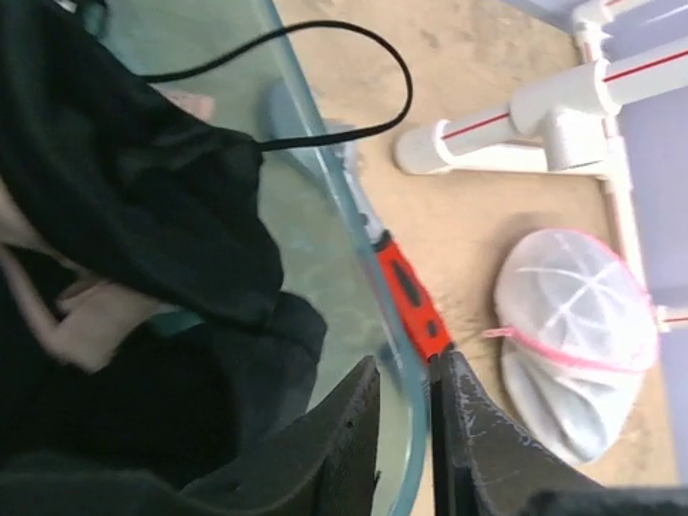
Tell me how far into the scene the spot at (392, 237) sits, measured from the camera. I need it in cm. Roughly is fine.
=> about 43 cm
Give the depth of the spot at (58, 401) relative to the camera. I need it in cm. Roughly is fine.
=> about 25 cm
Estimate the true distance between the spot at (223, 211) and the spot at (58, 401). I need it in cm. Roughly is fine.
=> about 10 cm
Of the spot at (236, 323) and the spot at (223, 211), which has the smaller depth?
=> the spot at (236, 323)
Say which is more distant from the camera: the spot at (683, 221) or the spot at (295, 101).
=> the spot at (683, 221)
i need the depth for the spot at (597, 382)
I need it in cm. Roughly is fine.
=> about 44 cm
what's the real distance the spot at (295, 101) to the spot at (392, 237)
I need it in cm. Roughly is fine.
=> about 16 cm
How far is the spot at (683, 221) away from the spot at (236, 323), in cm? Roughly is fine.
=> about 74 cm
